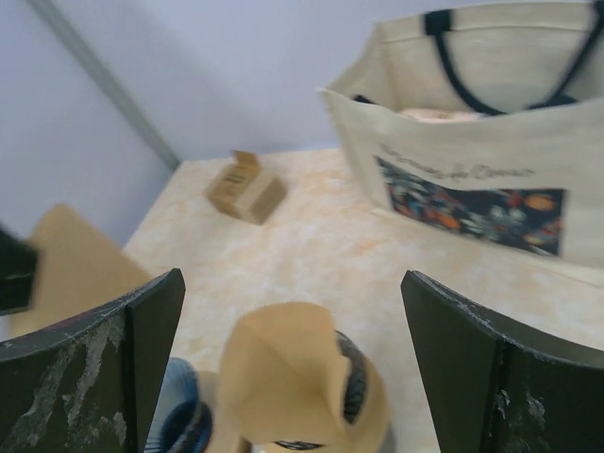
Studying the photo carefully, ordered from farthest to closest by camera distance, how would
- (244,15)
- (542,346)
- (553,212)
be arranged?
1. (244,15)
2. (553,212)
3. (542,346)

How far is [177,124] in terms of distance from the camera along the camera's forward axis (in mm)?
906

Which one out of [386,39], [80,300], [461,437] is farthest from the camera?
[386,39]

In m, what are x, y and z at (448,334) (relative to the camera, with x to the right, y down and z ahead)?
(0.042, 0.030, 0.106)

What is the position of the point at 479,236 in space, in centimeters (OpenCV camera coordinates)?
(23.6, 0.9, 48.7)

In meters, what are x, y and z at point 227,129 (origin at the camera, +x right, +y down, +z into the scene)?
(-0.174, -0.234, 0.868)

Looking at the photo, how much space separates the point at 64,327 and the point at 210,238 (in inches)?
26.51

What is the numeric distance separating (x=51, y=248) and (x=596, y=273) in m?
0.556

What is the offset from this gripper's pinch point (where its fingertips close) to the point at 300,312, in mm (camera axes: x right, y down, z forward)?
(3, 44, 135)

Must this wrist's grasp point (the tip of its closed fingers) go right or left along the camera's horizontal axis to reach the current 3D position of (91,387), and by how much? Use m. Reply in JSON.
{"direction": "left", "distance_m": 0.044}

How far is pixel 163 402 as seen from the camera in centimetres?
35.9

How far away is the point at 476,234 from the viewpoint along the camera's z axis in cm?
48.8

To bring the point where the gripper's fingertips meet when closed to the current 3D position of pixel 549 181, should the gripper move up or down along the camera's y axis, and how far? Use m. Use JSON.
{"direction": "up", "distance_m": 0.067}

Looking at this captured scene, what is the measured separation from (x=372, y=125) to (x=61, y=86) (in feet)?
2.320

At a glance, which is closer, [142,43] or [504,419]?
[504,419]

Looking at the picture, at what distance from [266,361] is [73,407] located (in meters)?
0.237

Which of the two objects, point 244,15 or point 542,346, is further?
point 244,15

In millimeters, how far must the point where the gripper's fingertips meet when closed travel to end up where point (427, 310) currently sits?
53

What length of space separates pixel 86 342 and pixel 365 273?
19.94 inches

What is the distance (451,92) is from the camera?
51.2cm

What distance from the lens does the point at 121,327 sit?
0.096 m

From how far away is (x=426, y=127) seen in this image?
356mm

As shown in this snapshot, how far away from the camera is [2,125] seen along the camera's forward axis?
0.680 metres

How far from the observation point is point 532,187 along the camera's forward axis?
0.370m

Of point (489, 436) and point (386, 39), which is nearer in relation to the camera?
point (489, 436)

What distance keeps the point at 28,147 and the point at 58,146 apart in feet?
0.182

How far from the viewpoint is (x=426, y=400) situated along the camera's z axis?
425mm
